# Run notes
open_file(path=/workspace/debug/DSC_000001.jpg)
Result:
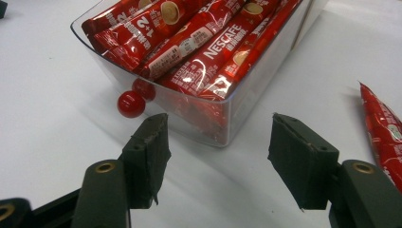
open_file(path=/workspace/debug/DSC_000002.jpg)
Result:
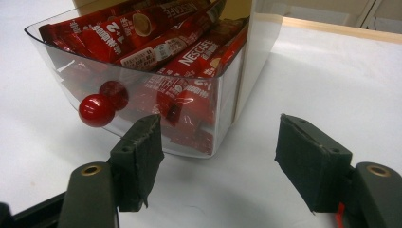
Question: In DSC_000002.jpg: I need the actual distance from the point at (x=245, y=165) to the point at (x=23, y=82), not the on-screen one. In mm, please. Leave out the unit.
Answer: 245

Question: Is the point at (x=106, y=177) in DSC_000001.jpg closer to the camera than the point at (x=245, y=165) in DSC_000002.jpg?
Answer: Yes

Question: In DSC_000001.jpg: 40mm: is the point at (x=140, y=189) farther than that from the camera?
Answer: Yes

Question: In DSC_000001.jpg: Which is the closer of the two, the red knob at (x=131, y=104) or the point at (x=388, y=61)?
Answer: red knob at (x=131, y=104)

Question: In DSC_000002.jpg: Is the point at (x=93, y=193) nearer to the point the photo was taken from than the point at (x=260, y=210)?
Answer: Yes

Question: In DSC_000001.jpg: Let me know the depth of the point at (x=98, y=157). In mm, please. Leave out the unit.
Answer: 143

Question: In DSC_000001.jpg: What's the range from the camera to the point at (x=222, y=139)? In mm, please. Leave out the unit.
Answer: 133

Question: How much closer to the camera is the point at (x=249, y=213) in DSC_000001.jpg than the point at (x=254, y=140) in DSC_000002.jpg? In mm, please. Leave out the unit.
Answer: 41

